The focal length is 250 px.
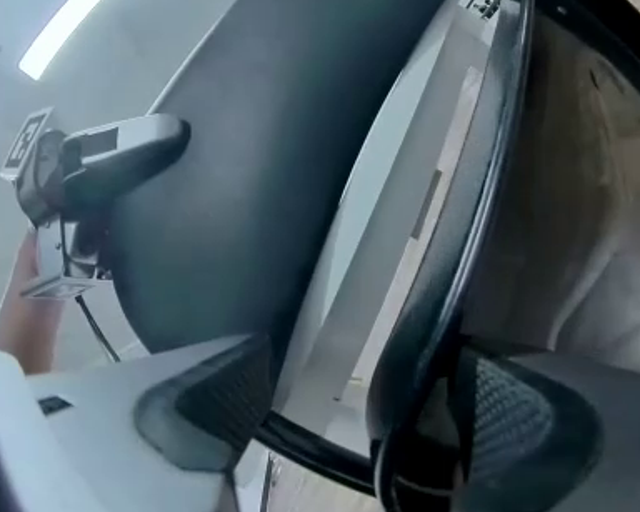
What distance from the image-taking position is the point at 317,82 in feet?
0.60

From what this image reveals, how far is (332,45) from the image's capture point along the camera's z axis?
0.577 ft

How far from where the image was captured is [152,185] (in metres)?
0.18

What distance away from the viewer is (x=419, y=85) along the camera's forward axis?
182mm
